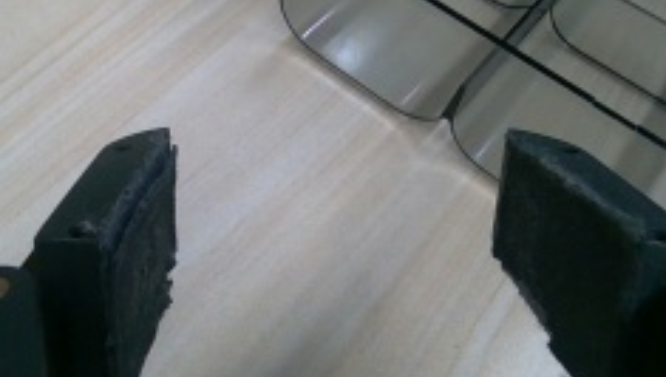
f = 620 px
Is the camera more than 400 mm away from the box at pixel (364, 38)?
No.
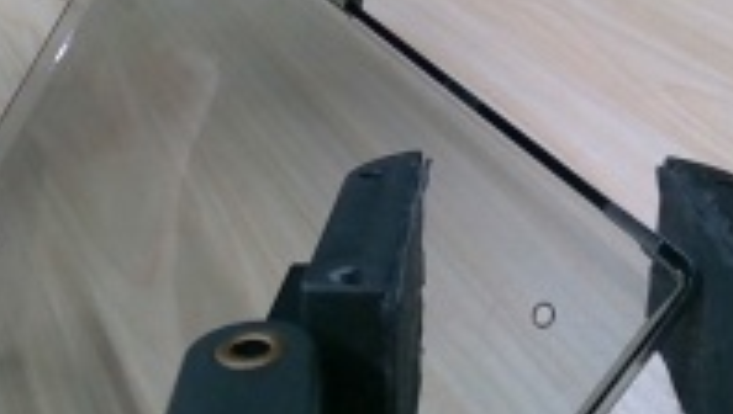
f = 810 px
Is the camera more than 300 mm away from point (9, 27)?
Yes.
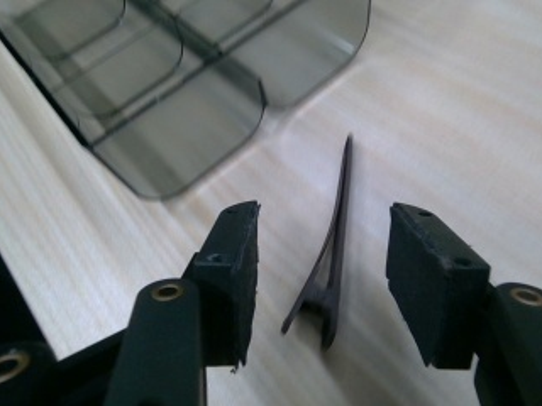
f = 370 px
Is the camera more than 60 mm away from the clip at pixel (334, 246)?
Yes.
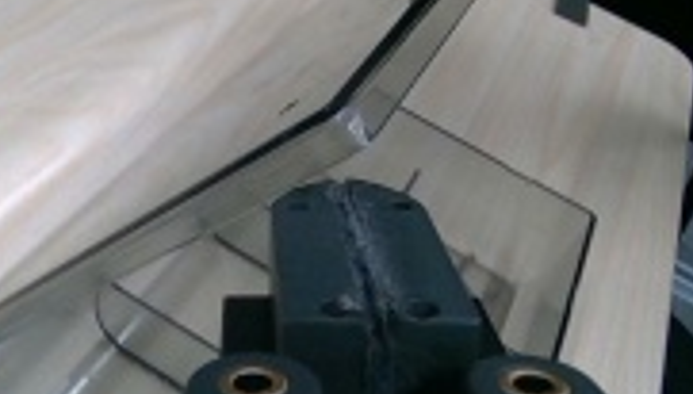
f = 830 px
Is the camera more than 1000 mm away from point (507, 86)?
No.
